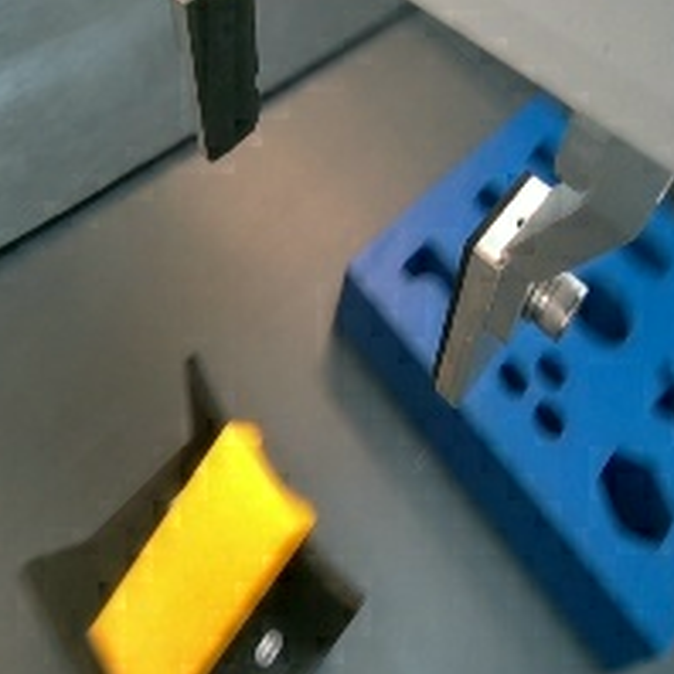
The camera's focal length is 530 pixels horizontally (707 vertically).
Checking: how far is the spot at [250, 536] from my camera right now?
0.223 m.

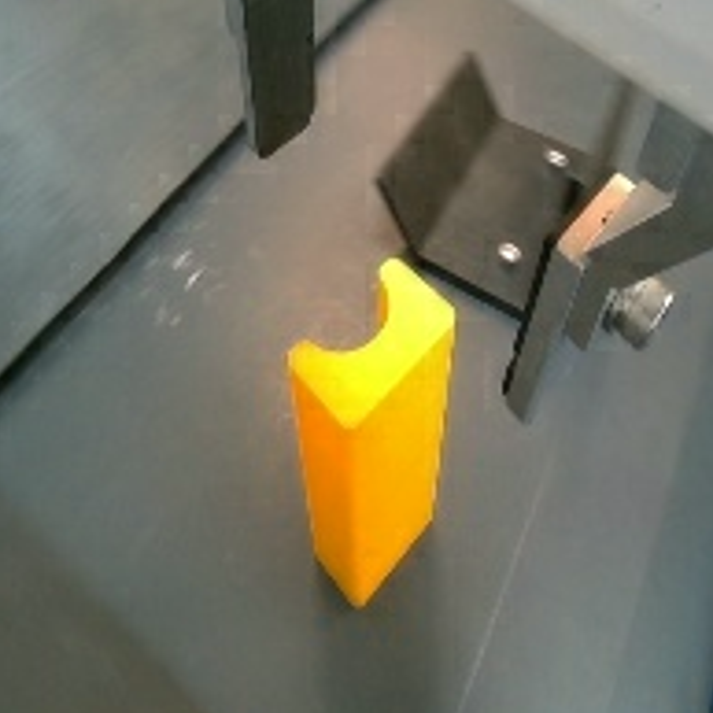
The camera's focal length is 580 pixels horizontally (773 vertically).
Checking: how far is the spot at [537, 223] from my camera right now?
0.339 m.

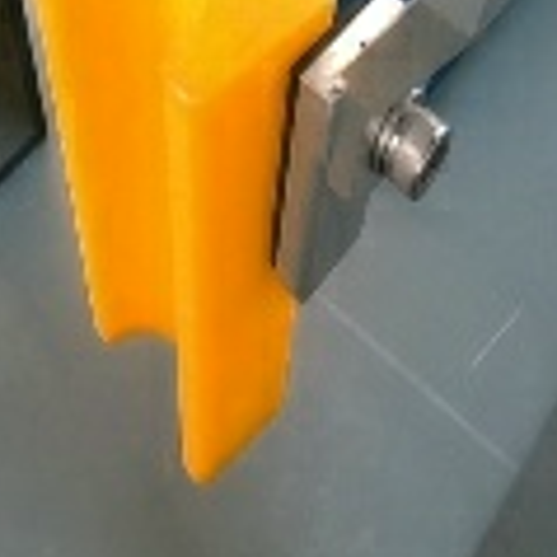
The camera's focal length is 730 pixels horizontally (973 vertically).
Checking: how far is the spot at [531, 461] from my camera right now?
0.257 m.

